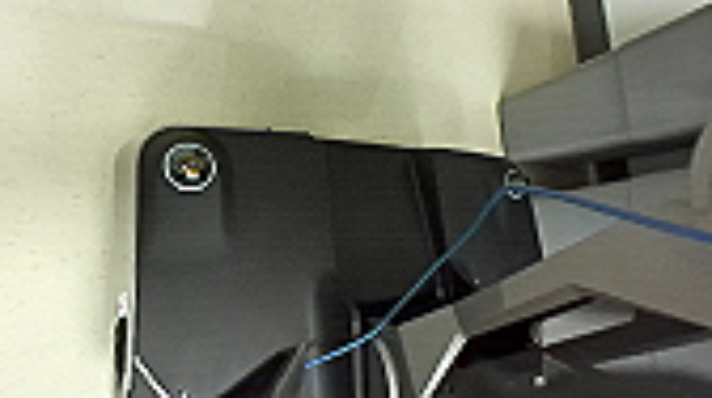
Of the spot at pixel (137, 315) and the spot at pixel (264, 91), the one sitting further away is the spot at pixel (264, 91).
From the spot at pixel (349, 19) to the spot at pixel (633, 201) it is 756 millimeters.
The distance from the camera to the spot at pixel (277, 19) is 835 millimeters.
